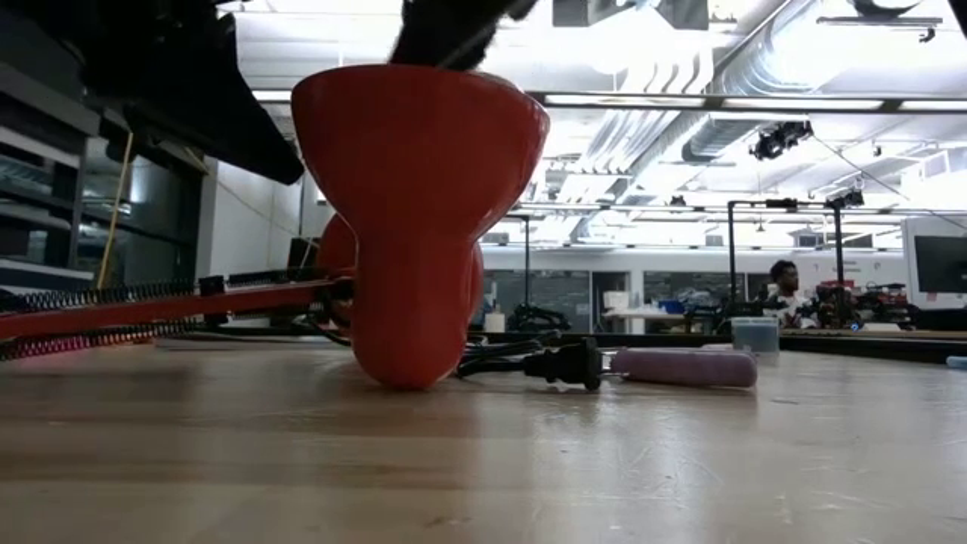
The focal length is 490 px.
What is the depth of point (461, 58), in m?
0.30
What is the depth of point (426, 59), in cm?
21.1
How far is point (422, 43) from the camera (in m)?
0.21
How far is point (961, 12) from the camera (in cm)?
36.0
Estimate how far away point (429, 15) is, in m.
0.20
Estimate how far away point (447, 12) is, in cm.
20.5
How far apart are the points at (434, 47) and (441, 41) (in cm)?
0.4
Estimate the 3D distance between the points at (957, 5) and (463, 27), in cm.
39.7
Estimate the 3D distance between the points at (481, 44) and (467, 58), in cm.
2.3
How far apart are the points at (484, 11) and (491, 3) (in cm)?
0.4
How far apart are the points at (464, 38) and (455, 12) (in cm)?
1.0
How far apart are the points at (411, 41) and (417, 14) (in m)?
0.01
